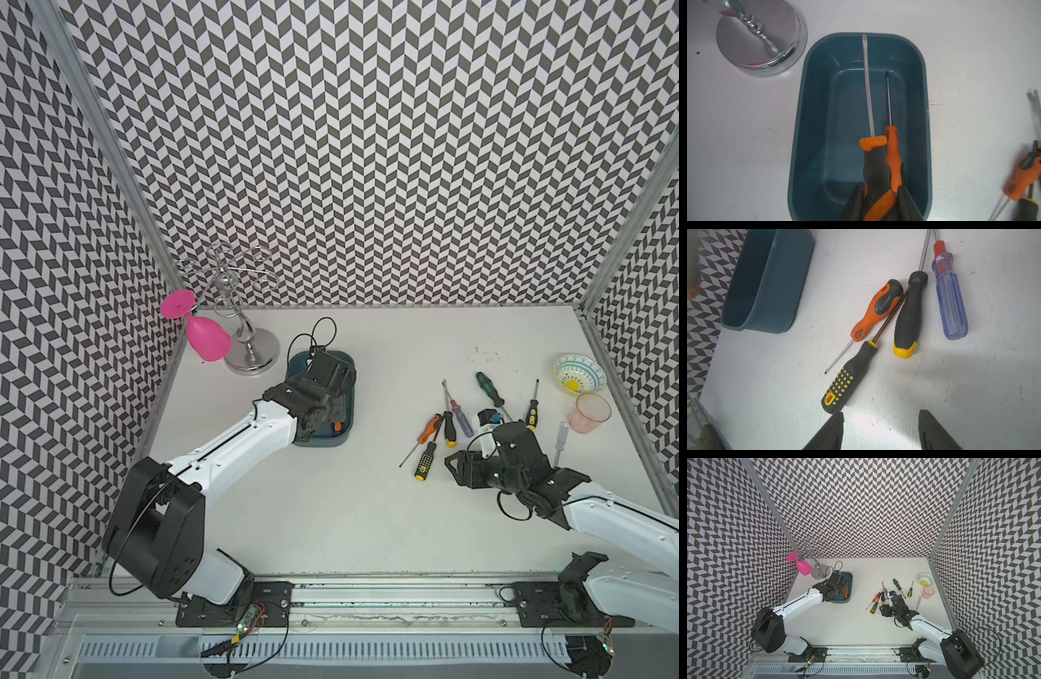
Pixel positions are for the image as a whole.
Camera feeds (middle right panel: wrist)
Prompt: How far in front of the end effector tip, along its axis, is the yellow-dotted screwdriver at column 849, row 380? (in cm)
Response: 4.7 cm

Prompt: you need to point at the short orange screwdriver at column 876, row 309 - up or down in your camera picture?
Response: up

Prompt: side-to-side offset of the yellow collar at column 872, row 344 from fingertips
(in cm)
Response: left: 0.4 cm

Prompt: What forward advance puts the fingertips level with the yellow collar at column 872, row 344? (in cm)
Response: 7.1 cm

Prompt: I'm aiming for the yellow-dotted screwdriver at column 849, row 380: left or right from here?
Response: left

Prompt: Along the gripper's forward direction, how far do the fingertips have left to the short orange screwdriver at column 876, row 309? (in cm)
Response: 8.4 cm

